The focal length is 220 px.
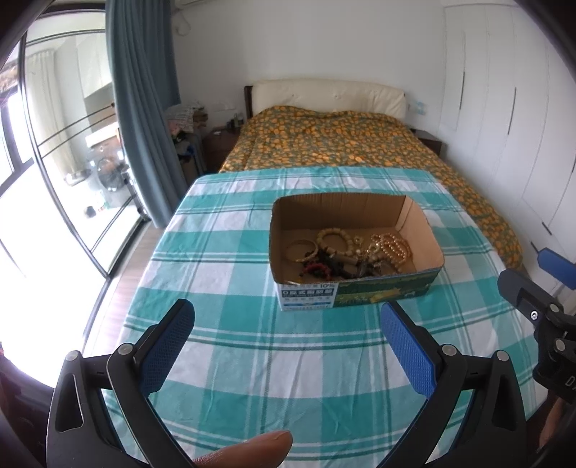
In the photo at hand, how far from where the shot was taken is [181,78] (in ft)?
5.95

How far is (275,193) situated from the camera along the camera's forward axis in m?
0.62

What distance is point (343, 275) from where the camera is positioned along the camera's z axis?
1.262 feet

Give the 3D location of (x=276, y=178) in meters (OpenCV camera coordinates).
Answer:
(-0.030, -0.193, 0.692)

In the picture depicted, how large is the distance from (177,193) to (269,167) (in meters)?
0.95

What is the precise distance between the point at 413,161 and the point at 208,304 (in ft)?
5.55

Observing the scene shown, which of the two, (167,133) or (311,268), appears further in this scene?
(167,133)

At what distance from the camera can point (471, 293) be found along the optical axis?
33.1 cm

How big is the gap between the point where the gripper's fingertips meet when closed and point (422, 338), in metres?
0.08

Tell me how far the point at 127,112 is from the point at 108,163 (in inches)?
32.22

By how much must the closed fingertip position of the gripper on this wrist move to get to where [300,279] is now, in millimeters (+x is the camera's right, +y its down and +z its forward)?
(27, 39, 265)

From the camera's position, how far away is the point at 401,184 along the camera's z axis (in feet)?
2.09

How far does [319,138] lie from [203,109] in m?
1.39

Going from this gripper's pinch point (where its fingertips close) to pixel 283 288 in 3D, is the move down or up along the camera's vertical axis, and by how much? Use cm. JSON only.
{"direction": "down", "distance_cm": 3.5}

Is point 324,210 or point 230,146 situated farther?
point 230,146

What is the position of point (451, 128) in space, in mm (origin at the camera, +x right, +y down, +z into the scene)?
(1982, -1318, 1858)

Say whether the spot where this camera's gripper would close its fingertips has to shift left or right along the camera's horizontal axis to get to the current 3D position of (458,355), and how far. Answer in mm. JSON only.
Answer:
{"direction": "right", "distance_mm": 67}

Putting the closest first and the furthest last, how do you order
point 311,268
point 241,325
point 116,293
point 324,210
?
point 241,325
point 311,268
point 324,210
point 116,293

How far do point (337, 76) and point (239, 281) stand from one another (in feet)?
7.83

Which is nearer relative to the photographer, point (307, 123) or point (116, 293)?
point (116, 293)

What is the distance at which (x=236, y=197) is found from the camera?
61.9 cm

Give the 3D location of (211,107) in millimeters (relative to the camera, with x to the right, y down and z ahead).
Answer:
(-840, -1480, 2097)

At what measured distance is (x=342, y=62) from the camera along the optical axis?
5.680ft

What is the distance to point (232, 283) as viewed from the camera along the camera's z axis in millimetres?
404

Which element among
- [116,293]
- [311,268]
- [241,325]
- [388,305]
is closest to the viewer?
[388,305]

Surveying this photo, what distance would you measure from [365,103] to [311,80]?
611mm

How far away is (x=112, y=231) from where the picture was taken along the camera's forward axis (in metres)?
1.48
